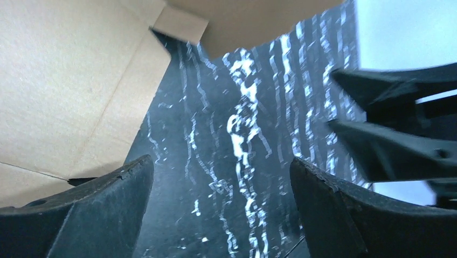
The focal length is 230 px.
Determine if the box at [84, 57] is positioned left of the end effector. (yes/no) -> yes
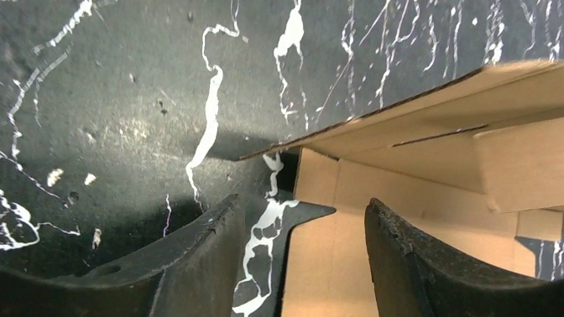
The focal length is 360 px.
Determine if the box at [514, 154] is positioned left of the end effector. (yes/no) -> no
